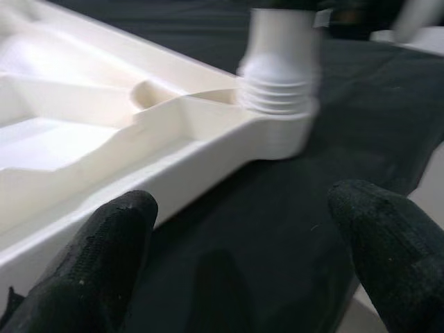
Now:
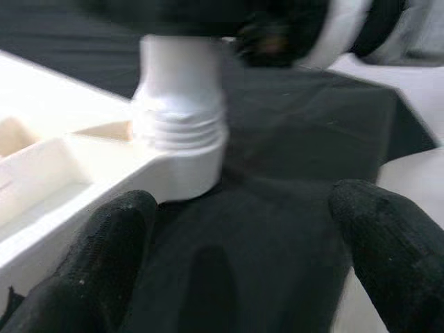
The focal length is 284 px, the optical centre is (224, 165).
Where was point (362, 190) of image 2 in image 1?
on the gripper
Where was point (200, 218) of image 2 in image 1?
[282, 176]
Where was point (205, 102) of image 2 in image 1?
[299, 73]
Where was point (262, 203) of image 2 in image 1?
[339, 170]
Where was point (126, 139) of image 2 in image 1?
[227, 104]
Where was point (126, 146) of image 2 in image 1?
[229, 108]
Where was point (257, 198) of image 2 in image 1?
[335, 166]
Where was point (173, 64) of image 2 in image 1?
[277, 40]
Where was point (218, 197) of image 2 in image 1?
[299, 161]
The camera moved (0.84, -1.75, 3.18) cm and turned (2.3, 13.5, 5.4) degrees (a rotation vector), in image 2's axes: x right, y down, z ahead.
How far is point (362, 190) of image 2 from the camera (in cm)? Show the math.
Match in image 1: it moves with the camera, so can't triangulate
Depth: about 8.8 cm
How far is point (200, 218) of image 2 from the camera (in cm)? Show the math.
Match in image 1: (282, 176)
Lens distortion: small
Without the rotation = (282, 176) rotated by (-2.3, -13.5, -5.4) degrees = (216, 185)
Shift in y = 185 - 218 = -33 px
Pixels from centre = 185 - 165 = 20 px
Depth = (focal length * move down - pixels from centre * move ahead) / shift = (284 * (-1.75) - 20 * 3.18) / (-33) = (-497 - 63.6) / (-33) = -560.6 / (-33) = 17.0 cm
